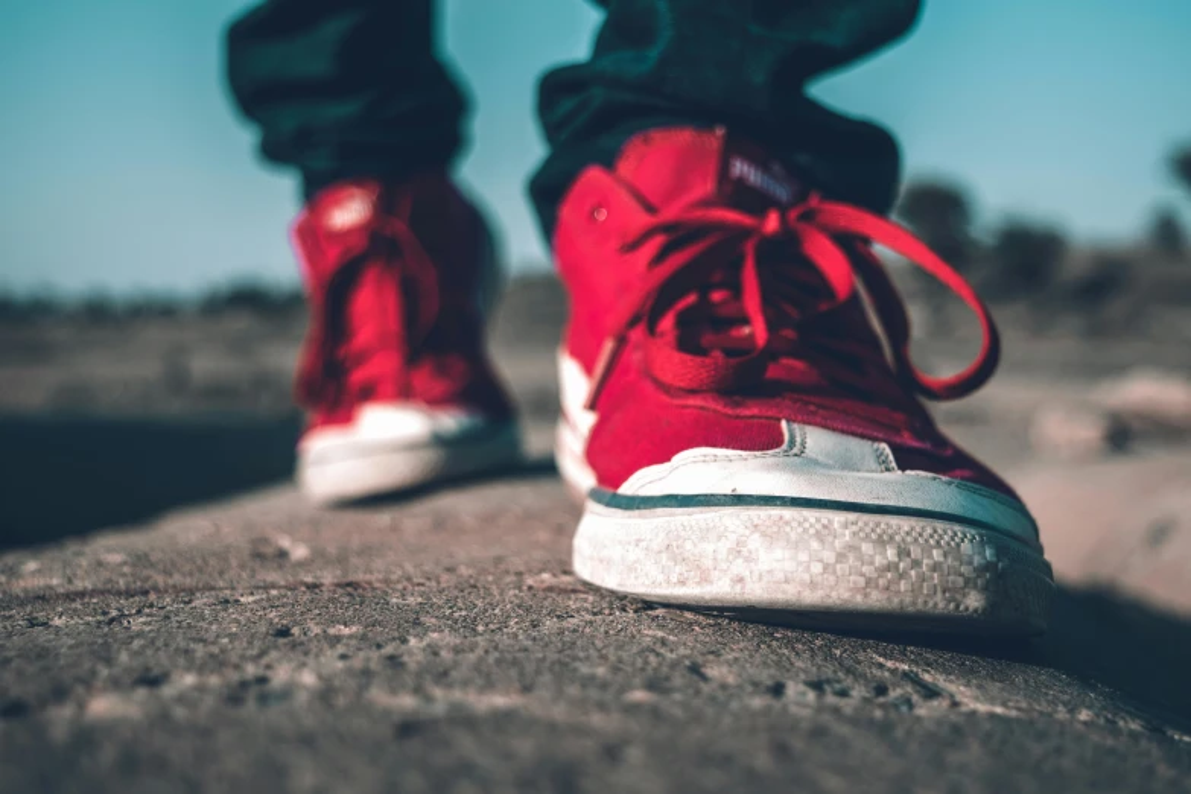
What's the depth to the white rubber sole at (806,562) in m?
Around 0.290 meters.
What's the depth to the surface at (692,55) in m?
Around 0.373 meters.
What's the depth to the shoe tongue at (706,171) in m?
Around 0.366 meters.
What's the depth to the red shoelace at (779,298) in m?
Around 0.357 meters.
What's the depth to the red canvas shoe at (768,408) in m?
Around 0.327 meters.
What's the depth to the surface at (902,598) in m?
Around 0.289 meters.
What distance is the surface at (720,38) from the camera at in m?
Around 0.373 meters.
